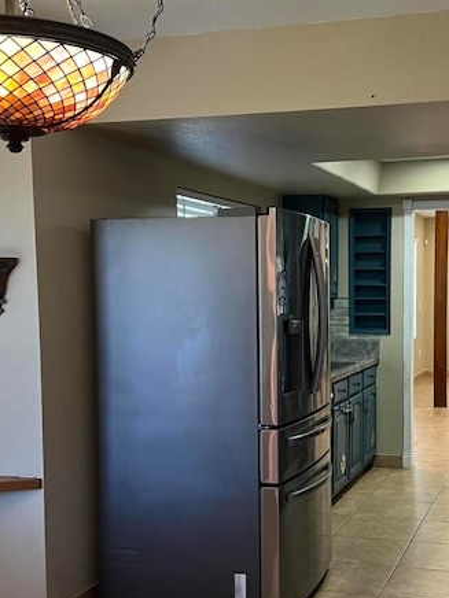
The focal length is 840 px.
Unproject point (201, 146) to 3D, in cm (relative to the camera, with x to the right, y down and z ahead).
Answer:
(-11, -72, 408)

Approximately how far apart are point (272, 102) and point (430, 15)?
25.9 inches

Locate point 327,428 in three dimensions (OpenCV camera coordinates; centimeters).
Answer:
(50, 63, 401)

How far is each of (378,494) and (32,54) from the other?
4590 millimetres

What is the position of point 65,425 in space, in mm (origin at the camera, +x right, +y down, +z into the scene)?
(-664, 536, 3582)

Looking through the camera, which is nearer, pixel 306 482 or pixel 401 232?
pixel 306 482

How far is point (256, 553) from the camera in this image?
3448 mm

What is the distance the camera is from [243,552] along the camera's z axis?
346cm

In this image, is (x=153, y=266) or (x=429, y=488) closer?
(x=153, y=266)

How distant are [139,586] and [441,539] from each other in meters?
1.87

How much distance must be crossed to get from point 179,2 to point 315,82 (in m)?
0.57

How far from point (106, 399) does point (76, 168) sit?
3.28 feet

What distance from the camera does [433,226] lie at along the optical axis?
12.3 metres

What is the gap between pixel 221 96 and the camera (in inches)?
132

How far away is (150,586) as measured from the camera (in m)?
3.60

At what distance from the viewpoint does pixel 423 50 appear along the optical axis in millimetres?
3075

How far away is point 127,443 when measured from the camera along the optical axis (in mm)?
3647

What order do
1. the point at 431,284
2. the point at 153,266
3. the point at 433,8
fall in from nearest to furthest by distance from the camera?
the point at 433,8 < the point at 153,266 < the point at 431,284

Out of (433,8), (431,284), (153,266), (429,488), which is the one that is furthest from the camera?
(431,284)

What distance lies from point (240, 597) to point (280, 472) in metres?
0.55

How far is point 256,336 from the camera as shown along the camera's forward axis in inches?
135

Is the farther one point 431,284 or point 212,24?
point 431,284

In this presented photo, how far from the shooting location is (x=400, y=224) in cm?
654
